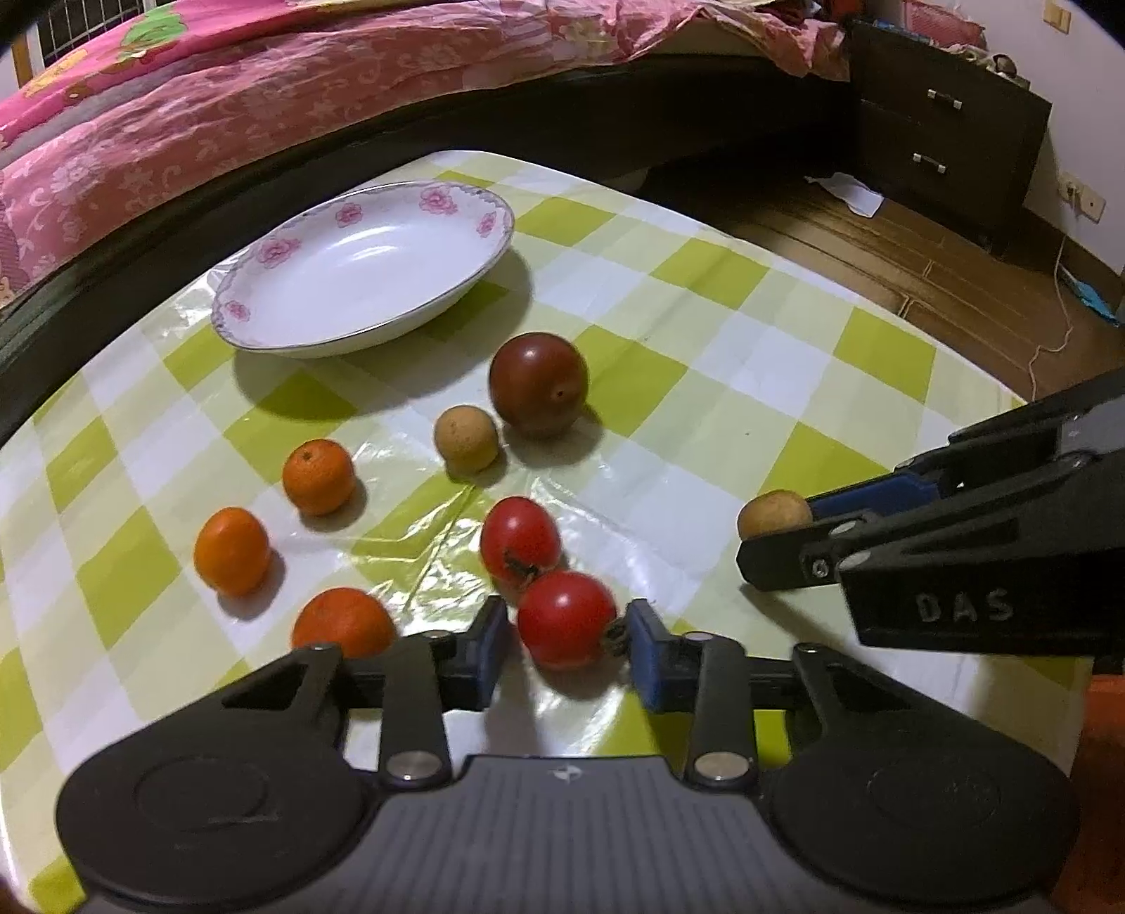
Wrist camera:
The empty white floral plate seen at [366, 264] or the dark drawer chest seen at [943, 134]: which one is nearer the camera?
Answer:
The empty white floral plate is the nearer one.
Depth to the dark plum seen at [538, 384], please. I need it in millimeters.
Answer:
Roughly 192 mm.
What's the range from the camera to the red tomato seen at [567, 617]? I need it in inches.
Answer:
I'd estimate 5.3 in.
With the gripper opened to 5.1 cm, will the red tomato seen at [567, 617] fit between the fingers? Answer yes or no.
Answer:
Yes
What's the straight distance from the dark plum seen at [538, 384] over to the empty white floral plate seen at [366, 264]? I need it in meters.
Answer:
About 0.184 m apart.
